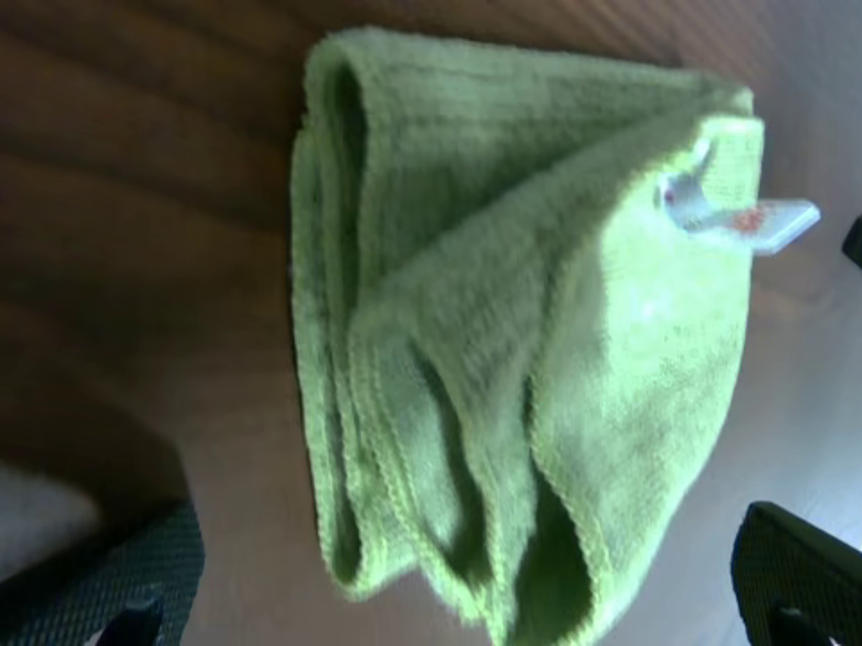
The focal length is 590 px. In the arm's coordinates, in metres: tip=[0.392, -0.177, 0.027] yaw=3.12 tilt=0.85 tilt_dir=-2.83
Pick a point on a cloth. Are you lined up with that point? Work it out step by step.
Cloth: at (519, 316)
Going straight down, the gripper lands at: (375, 488)
Error right in the image ≈ 0.016 m
Error up in the image ≈ 0.033 m
Image right, in the arm's axes = (cos(yaw), sin(yaw)) = (cos(3.12), sin(3.12)) = (-1.000, 0.022)
Image up, in the arm's axes = (-sin(yaw), cos(yaw)) = (-0.022, -1.000)
Move = error right * image right + error up * image up = 0.016 * (-1.000, 0.022) + 0.033 * (-0.022, -1.000) = (-0.017, -0.033) m
New position = tip + move = (0.392, -0.177) + (-0.017, -0.033) = (0.375, -0.210) m
Length of the move = sqrt((-0.017)^2 + (-0.033)^2) = 0.037 m
Lined up (within 0.02 m)? 0.037 >= 0.02, so no
